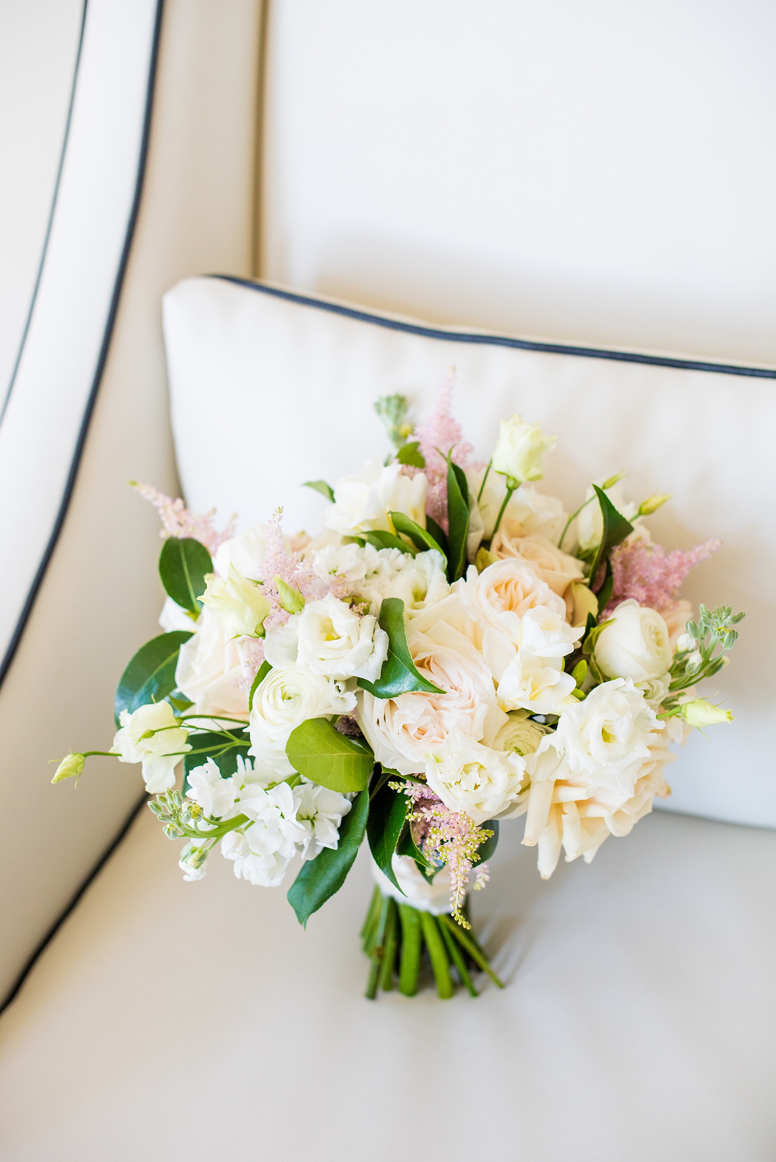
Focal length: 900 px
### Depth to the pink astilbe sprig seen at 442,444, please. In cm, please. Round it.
Roughly 54 centimetres from the viewpoint.

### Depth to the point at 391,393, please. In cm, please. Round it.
Roughly 62 centimetres from the viewpoint.

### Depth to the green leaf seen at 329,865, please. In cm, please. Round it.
Roughly 47 centimetres from the viewpoint.

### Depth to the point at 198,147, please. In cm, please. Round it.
Roughly 70 centimetres from the viewpoint.

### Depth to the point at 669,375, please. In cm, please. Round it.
Roughly 60 centimetres from the viewpoint.

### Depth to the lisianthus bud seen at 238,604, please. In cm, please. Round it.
Roughly 43 centimetres from the viewpoint.

